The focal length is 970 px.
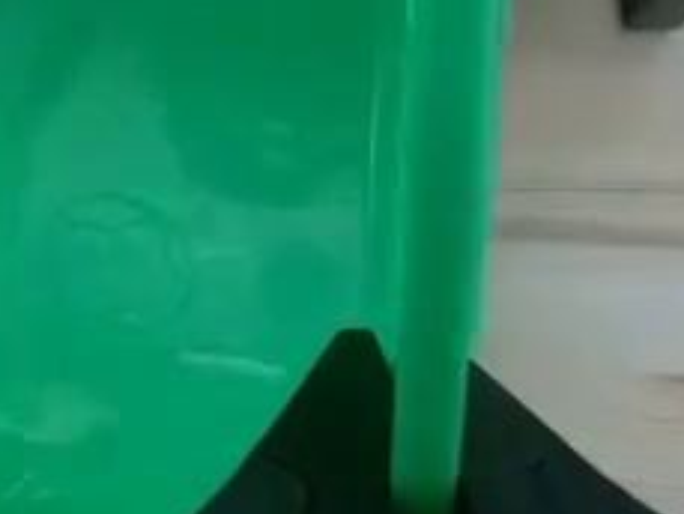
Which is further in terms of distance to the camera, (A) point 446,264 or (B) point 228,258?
(B) point 228,258

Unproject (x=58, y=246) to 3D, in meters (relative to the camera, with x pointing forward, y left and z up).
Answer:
(0.167, 0.050, 0.002)

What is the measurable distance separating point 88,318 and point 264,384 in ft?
0.110

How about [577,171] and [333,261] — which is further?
[577,171]

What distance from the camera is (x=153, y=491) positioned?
181mm

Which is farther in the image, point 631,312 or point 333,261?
point 631,312

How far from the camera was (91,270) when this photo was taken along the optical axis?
0.169m

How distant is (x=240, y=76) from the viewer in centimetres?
15.7

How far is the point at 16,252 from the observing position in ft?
0.551

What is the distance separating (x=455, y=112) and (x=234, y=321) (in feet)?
0.358

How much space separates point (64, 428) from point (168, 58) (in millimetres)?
72

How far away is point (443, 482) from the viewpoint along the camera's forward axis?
73 mm

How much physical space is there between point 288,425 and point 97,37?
97mm

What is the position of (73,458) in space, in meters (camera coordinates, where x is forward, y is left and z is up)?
(0.180, 0.050, -0.038)

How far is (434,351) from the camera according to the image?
7.2 centimetres

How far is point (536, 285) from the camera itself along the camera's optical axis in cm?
19.4

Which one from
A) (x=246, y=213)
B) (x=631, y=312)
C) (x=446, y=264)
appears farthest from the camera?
(x=631, y=312)

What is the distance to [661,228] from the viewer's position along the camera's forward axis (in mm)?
193

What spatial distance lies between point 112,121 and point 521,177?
0.082 metres

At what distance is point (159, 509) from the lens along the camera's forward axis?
0.597ft

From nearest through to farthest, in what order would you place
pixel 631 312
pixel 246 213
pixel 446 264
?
pixel 446 264, pixel 246 213, pixel 631 312

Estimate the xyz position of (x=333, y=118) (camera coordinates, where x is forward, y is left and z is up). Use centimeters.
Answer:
(15.8, 0.2, 2.3)
